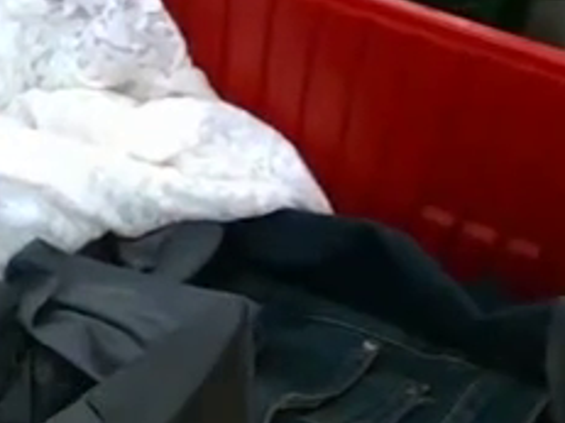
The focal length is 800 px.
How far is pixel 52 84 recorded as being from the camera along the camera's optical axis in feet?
1.856

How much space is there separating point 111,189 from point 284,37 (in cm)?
15.4

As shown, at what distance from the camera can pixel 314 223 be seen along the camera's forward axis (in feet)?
1.663

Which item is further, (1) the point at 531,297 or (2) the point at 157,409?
(1) the point at 531,297

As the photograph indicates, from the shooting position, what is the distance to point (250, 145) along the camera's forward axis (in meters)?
0.549

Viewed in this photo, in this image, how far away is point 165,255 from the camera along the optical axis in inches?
19.42

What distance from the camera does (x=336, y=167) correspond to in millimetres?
578

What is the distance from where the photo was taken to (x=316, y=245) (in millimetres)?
500

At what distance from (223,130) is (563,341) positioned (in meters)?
0.458

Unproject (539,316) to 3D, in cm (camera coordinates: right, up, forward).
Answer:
(14.2, -5.8, 43.1)

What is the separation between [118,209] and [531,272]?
28.9cm

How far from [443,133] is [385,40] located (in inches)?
2.90

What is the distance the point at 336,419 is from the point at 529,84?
23.3 centimetres

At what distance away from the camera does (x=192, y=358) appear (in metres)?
0.085

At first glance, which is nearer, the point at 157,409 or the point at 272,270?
the point at 157,409

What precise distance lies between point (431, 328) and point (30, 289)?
22.7 cm

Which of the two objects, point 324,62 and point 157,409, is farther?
point 324,62

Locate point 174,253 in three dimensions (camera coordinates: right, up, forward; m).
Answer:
(-0.065, -0.025, 0.495)

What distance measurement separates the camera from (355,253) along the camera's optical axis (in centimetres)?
48.6

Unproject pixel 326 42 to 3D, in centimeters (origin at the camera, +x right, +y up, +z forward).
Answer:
(3.0, 11.2, 52.4)

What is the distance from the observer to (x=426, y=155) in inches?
21.27
